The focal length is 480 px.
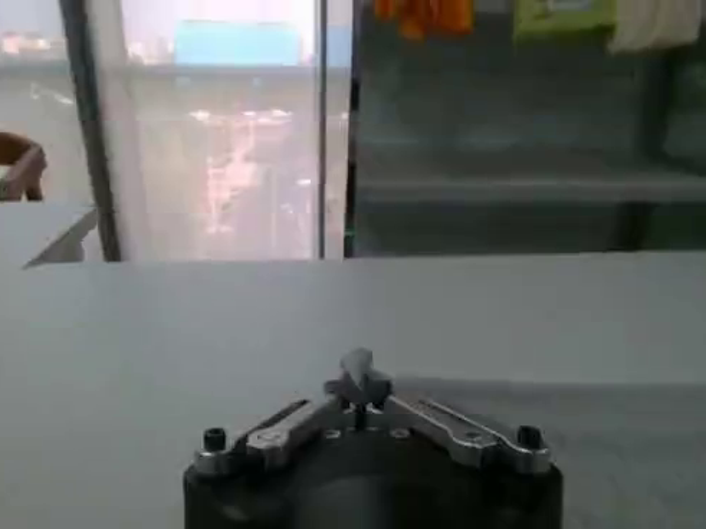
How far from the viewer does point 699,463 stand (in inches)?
9.38

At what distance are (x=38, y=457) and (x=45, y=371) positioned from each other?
75mm

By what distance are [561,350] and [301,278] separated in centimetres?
21.1

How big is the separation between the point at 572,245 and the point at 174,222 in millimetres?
1297

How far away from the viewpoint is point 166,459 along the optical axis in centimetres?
22.0

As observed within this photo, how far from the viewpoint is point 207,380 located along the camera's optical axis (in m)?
0.277

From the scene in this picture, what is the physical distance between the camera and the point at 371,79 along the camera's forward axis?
1268mm

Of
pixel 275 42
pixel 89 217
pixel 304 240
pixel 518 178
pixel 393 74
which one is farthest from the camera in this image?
pixel 304 240

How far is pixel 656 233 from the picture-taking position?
1432mm

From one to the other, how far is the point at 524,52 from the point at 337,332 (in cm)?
123.1

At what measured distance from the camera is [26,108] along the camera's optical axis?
141.1 cm

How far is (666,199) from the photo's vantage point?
1.084m

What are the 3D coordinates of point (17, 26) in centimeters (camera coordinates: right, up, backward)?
(-97.4, 69.2, -132.5)

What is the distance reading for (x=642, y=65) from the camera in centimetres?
135.5

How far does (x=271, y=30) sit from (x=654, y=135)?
1157 millimetres

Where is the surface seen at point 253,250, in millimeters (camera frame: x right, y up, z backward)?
(-350, 48, -1652)

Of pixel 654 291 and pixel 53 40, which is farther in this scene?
pixel 53 40

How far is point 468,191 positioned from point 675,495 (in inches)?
32.61

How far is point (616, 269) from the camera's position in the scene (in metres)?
0.463

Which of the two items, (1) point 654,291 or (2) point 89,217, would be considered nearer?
(1) point 654,291

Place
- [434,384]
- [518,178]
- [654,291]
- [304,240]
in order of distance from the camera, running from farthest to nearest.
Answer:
[304,240] > [518,178] > [654,291] > [434,384]

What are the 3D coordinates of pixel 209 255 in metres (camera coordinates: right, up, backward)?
(-0.506, 0.033, -1.641)

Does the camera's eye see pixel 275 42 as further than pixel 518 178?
Yes
